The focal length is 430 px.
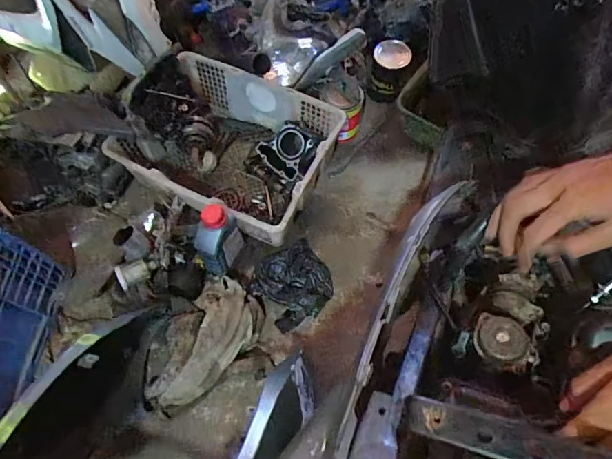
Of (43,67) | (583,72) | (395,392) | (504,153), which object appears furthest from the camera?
(43,67)

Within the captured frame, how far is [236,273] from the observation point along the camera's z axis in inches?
39.42

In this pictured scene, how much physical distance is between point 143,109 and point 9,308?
518mm

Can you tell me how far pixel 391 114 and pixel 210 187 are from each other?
0.532 m

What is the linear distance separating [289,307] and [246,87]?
56.6cm

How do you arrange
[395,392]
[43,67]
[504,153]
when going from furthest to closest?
[43,67], [504,153], [395,392]

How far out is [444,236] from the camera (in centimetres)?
76.7

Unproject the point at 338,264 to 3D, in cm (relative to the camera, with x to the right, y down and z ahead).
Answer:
(7.7, 8.5, 102.4)

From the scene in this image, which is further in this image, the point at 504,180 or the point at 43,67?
the point at 43,67

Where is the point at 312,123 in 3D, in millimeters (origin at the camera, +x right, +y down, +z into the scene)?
(17, -269, 1089)

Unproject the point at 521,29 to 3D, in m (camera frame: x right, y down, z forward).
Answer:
(0.377, -0.350, 0.751)

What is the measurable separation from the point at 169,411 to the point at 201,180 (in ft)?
1.880

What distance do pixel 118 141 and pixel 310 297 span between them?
57.7 cm

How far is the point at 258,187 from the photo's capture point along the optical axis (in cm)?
110.3

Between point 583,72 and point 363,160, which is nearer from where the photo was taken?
point 583,72

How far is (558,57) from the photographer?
2.421 ft

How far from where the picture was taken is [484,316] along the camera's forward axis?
503mm

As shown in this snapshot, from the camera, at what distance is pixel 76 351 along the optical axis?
0.658 m

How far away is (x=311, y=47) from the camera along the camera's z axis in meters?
1.051

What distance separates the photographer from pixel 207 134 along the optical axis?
1133 mm

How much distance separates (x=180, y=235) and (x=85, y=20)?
500mm

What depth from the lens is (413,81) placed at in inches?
43.02

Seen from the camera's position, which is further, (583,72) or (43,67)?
(43,67)
